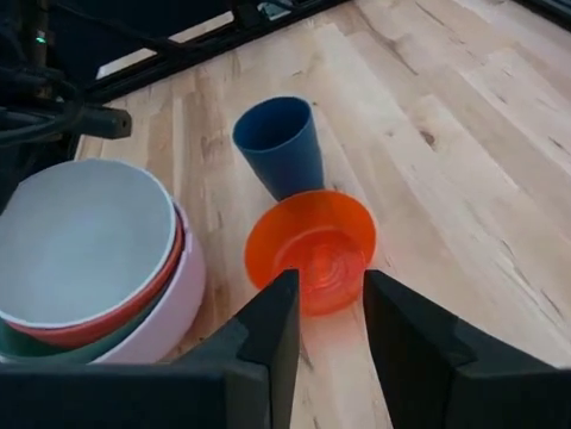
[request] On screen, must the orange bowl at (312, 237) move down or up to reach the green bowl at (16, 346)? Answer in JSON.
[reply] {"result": "down"}
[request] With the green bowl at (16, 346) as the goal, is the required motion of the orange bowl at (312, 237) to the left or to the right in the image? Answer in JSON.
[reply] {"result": "left"}
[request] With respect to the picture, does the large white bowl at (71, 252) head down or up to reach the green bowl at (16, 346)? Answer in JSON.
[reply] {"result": "down"}
